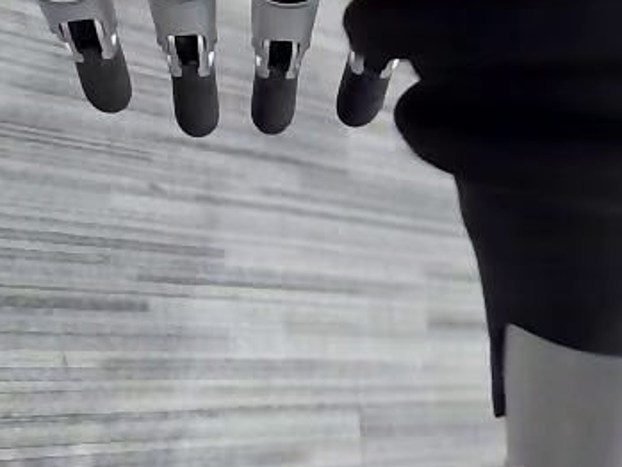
* **point <351, 255> camera range:** 720 millimetres
* **less depth (point <175, 40> vs point <65, 148>):** Point <175, 40>
* **deeper object, point <505, 298> vs point <186, 435>:** Point <186, 435>
* **depth of point <107, 43>:** 118 millimetres
* **point <125, 417> camera distance:** 556 millimetres
